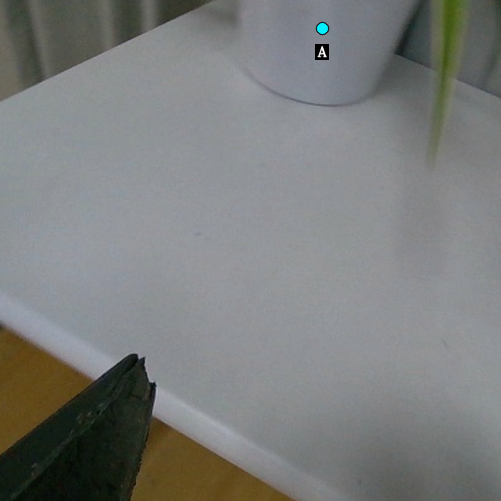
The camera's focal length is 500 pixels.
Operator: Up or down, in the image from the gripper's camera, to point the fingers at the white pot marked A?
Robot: Up
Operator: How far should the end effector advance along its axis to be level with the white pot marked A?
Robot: 0.373 m
